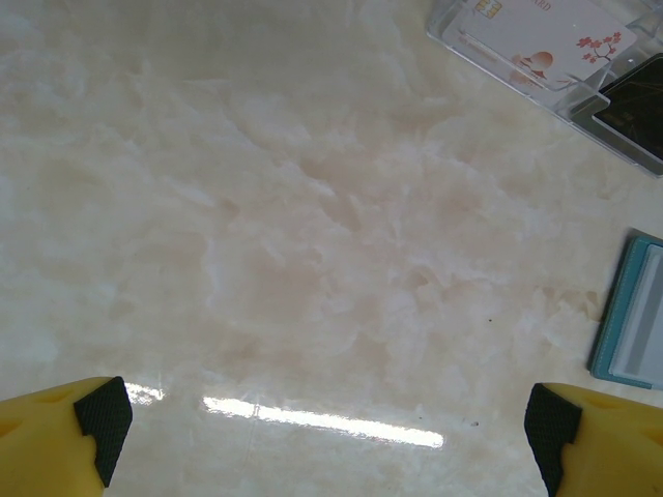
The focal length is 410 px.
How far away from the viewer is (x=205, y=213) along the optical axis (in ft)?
0.72

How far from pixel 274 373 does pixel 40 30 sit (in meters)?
0.21

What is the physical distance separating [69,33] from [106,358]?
16.6 cm

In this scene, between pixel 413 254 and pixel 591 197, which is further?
pixel 591 197

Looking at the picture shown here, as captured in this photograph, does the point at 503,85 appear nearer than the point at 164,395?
No

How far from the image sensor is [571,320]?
28.1 cm

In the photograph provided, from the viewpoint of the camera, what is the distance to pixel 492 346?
269 millimetres

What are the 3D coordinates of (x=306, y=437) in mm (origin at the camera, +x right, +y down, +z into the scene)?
(-11, 113, 247)

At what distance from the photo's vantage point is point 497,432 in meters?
0.28

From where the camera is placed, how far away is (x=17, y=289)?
8.06 inches

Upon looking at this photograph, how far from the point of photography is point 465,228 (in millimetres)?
256

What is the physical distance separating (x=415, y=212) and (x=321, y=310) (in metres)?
0.08

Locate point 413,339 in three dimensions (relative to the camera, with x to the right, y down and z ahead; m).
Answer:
(0.056, 0.055, 0.256)

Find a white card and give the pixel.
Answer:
(548,36)

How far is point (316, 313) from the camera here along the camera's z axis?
0.24m

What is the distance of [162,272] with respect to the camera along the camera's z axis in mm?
219

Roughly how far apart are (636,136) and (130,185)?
0.31m

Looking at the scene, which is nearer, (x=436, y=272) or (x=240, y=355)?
(x=240, y=355)
